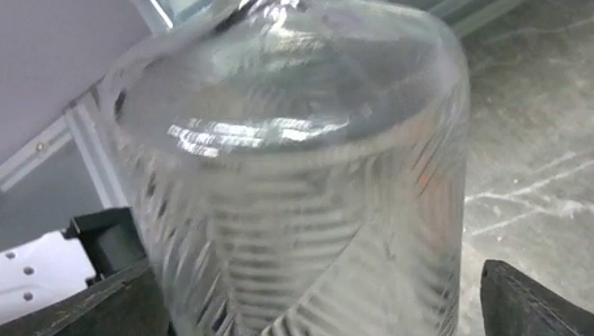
Measured from the camera, the closer of the point at (x=488, y=170) and the point at (x=56, y=52) is the point at (x=488, y=170).
The camera is separated from the point at (x=418, y=216) by 9.8 centimetres.
The image puts the point at (x=291, y=211) at a depth of 9.1 centimetres.
